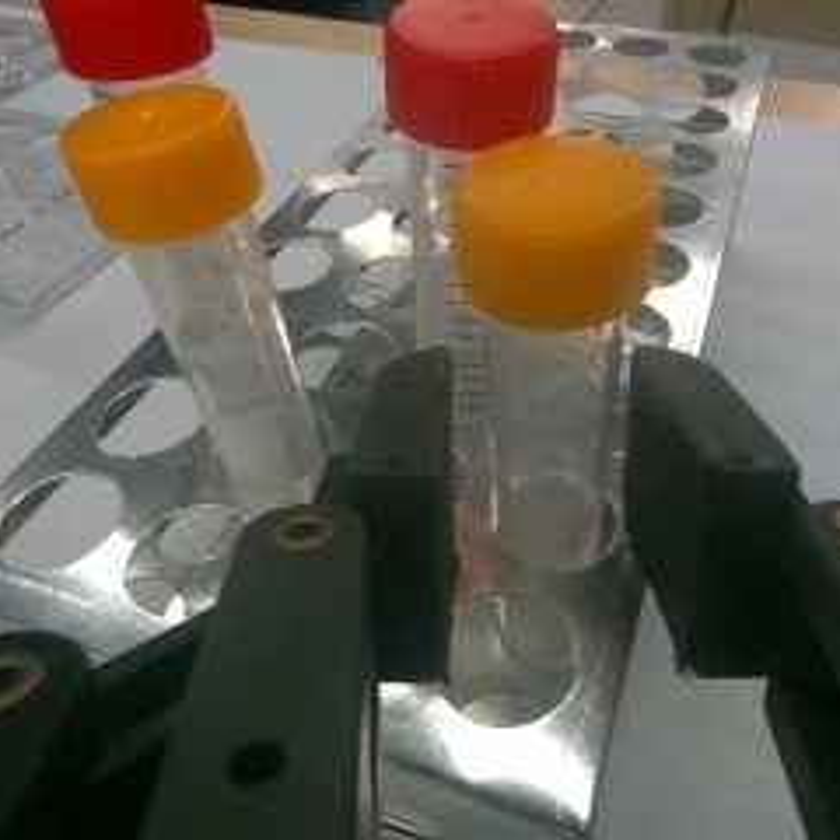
(1) Looking at the orange cap at [159, 152], how wide is it? Tell me briefly.
Solution: Side to side, the width of the orange cap at [159, 152] is about 0.020m.
(2) I need the actual distance from the orange cap at [159, 152] to the orange-capped tube at [554, 194], not the on-screen one. Tell me briefly.
Solution: The distance separating the orange cap at [159, 152] and the orange-capped tube at [554, 194] is roughly 0.046m.
